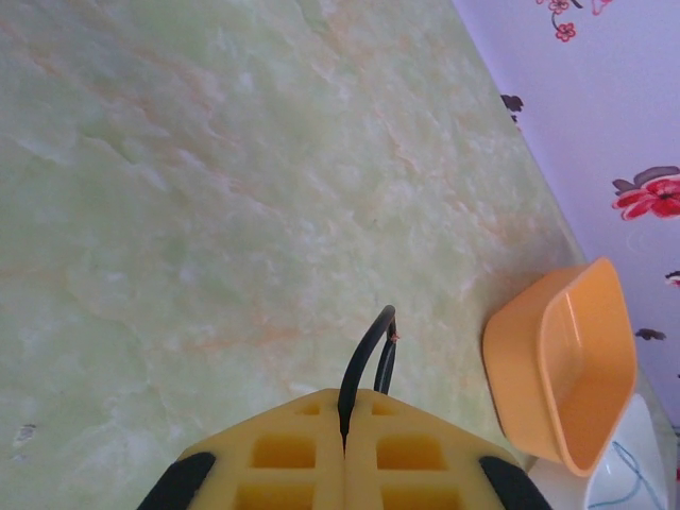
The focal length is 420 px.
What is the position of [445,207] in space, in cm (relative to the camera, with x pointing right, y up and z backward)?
(10.1, 4.5, -39.8)

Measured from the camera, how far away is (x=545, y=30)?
0.475m

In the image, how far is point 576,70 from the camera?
0.489m

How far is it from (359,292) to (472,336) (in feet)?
0.495

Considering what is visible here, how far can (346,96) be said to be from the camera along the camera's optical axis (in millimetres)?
329

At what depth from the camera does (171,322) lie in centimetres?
21.7

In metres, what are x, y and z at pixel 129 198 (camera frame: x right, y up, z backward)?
(-0.108, 0.029, -0.212)

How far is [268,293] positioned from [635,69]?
1.591ft

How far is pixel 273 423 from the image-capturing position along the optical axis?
0.242 feet

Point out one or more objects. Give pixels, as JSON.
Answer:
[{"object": "black cable", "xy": [366, 356]}]

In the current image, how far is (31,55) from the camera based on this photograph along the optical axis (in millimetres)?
193

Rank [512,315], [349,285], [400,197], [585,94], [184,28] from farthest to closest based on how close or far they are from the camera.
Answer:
[585,94]
[512,315]
[400,197]
[349,285]
[184,28]

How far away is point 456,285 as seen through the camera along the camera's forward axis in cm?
39.1

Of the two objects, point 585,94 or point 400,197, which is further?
point 585,94

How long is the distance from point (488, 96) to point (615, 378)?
371 mm

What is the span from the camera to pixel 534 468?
42.3cm

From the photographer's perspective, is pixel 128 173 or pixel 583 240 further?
pixel 583 240

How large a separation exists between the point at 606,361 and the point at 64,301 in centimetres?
57.5
